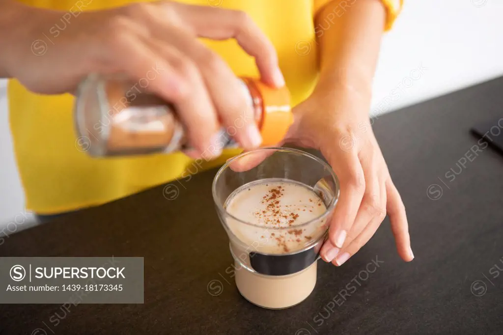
Along the viewing direction, how far away is the glass spice shaker? A rough figure will do. Approximately 345 mm
Along the viewing direction, how far away is the spot at x=462, y=245? A rough figure will do. Approximately 507 mm
Along the viewing direction, how far away is the glass cup? A rough figure will do. Approximately 444 mm
Along the viewing direction, how far away is the orange shaker cap? A rough figure will do. Approximately 370 mm
